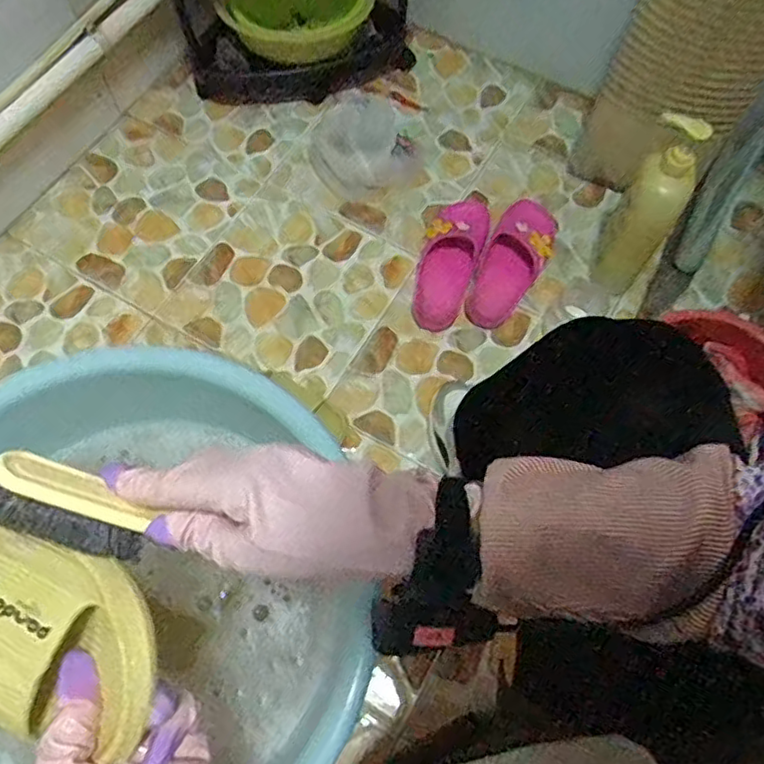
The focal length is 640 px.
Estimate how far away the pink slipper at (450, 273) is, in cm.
100.9
